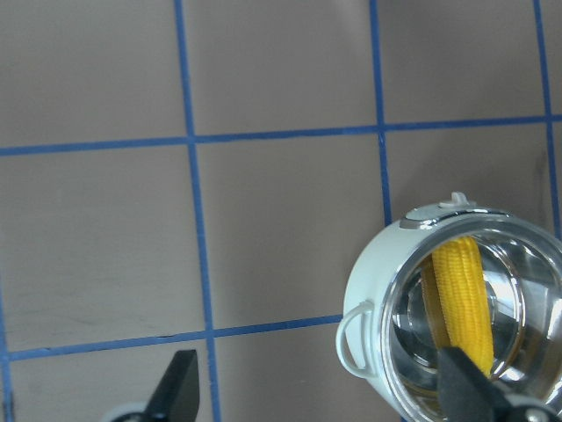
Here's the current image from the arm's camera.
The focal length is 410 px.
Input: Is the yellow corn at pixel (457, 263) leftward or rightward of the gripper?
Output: right
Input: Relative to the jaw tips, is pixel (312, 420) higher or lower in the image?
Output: lower
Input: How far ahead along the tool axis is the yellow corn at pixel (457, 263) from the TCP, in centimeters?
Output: around 28.1 centimeters
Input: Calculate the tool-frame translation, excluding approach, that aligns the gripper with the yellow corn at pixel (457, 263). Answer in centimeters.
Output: right 17.8 centimeters; down 2.8 centimeters
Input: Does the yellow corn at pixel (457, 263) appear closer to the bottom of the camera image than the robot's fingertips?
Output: no
